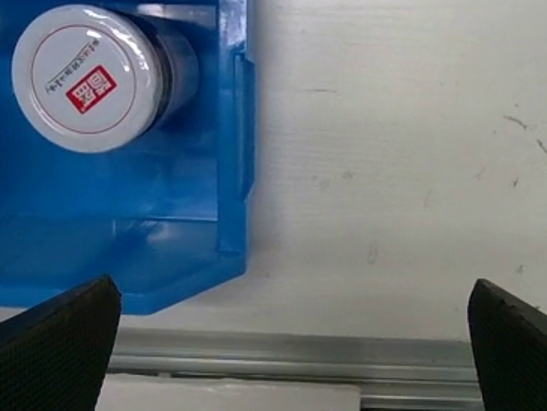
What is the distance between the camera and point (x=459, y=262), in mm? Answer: 358
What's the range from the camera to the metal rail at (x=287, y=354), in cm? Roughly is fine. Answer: 39
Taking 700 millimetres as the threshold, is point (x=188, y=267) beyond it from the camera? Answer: No
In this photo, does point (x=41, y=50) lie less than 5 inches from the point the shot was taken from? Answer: No
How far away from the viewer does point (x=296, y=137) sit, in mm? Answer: 349
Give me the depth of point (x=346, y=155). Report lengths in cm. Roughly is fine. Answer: 35
